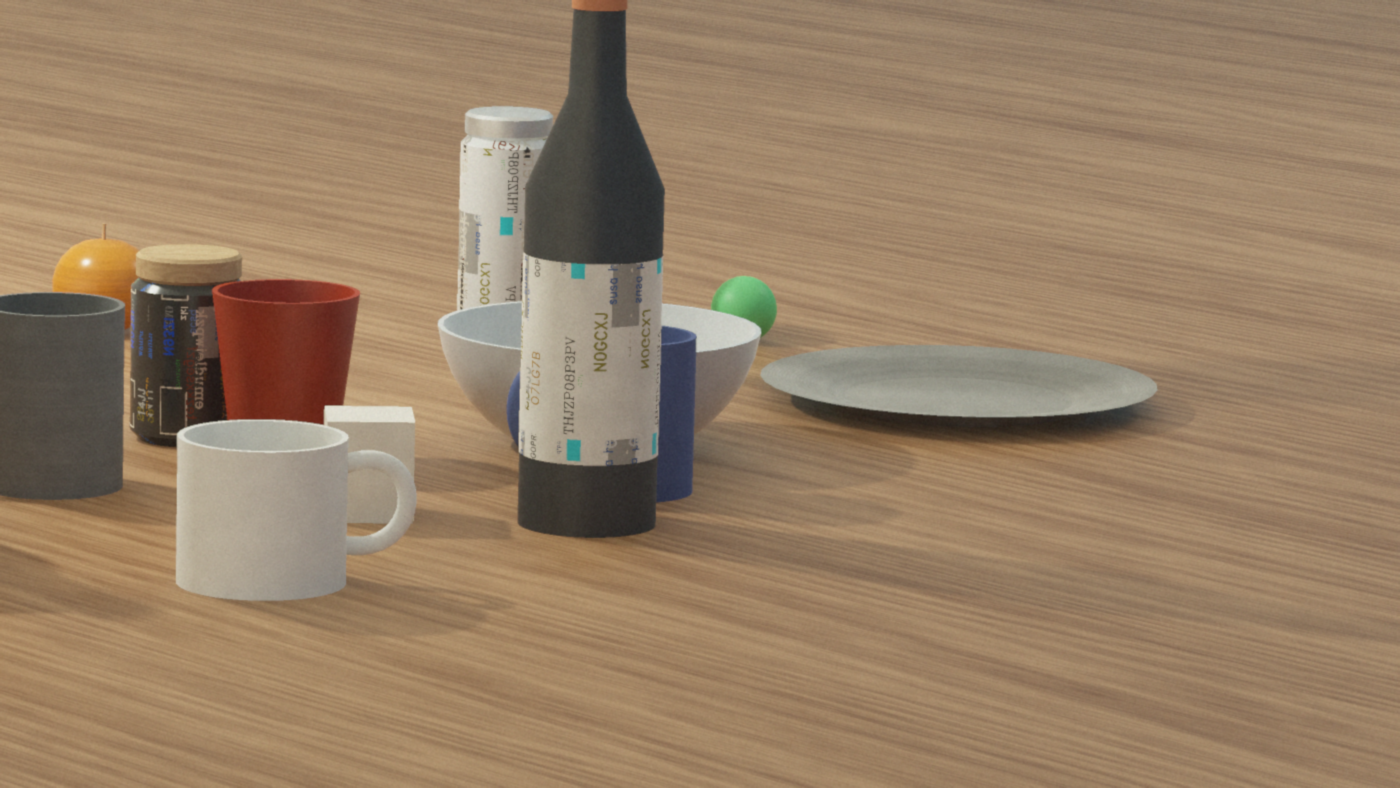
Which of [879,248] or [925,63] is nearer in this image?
[879,248]

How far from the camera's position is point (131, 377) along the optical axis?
3379 millimetres

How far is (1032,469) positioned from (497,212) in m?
0.49

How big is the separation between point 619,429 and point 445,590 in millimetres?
179

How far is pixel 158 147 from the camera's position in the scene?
456.3 centimetres

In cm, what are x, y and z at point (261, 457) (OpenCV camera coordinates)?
(-22.3, 3.2, 296.3)

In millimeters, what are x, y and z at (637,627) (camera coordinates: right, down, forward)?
(-32, 118, 2940)

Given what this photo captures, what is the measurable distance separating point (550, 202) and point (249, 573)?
28.9 centimetres

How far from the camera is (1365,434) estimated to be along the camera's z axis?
3.51 meters

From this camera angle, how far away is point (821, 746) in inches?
106.52

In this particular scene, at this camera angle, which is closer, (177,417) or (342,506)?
(342,506)

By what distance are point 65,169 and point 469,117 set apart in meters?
0.79

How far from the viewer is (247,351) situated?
3.30m

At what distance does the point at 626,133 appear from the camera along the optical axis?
3.13m

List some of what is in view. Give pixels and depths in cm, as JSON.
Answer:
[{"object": "bottle", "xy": [592, 303], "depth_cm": 312.9}, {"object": "jar", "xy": [177, 339], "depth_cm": 335.1}]

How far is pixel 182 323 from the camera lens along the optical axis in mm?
3349

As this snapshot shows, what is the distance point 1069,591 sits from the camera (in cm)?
305.3
